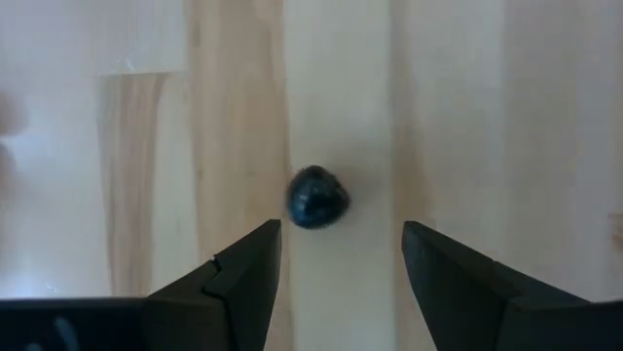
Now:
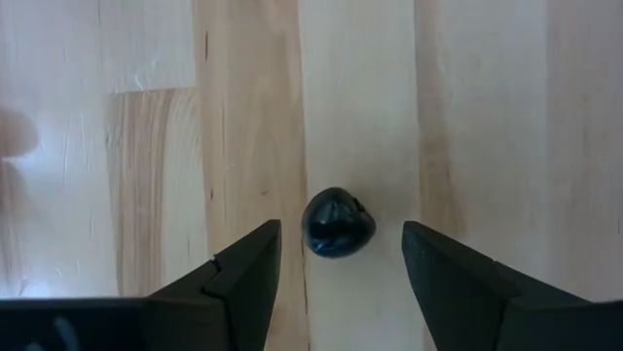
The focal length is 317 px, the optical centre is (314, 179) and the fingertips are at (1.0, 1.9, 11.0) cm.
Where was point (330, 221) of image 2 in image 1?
[311, 197]
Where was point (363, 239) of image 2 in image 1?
[339, 212]
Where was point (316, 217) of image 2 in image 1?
[298, 193]
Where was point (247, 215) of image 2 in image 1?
[234, 195]
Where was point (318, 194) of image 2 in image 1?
[300, 172]
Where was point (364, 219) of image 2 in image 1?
[340, 194]
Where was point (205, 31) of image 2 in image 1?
[196, 20]
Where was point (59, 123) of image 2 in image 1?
[53, 105]
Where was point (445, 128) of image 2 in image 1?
[414, 122]
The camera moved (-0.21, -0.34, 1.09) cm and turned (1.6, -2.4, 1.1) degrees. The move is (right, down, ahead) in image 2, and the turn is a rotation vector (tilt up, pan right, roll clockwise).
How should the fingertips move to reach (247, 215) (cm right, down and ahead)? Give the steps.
In image 1: (234, 195)
Lens distortion: small
With the camera's turn undone = (234, 195) rotated by (-1.6, 2.4, -1.1) degrees = (248, 205)
Shift in y = 205 − 215 = -10 px
Pixels from centre = 205 − 179 = 26 px
Depth = (focal length × move down − pixels from centre × move ahead) ÷ shift = (317 × (-0.34) − 26 × 1.09) ÷ (-10) = (-107.78 − 28.34) ÷ (-10) = -136.12 ÷ (-10) = 13.6 cm
Right of the camera = (x − centre x) × depth ÷ focal length = (247 − 314) × 13.6 ÷ 317 = -2.9 cm
Down from the camera = (y − centre y) × depth ÷ focal length = (215 − 179) × 13.6 ÷ 317 = 1.5 cm
From the fingertips = (right, down, depth) − fingertips = (-2.9, 1.5, 13.6) − (1.0, 1.9, 11.0) = (-3.9, -0.4, 2.6) cm
Between the fingers? no
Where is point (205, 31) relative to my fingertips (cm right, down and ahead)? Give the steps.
In image 1: (196, 20)
Lens distortion: small
With the camera's turn undone = (196, 20) rotated by (-1.6, 2.4, -1.1) degrees = (209, 35)
Shift in x = 209 − 205 = 4 px, too small to triangulate
Estimated depth ≈ 12.7 cm
Right of the camera = (x − centre x) × depth ÷ focal length = (205 − 314) × 12.7 ÷ 317 = -4.4 cm
Down from the camera = (y − centre y) × depth ÷ focal length = (31 − 179) × 12.7 ÷ 317 = -5.9 cm
From the fingertips = (right, down, depth) − fingertips = (-4.4, -5.9, 12.7) − (1.0, 1.9, 11.0) = (-5.4, -7.8, 1.7) cm
Between the fingers? no
